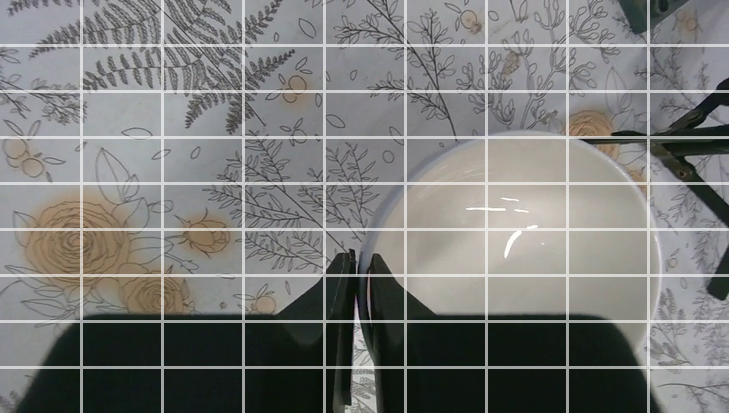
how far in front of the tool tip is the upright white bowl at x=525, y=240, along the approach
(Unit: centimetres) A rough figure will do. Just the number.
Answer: 2
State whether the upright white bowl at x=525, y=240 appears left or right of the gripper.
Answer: right
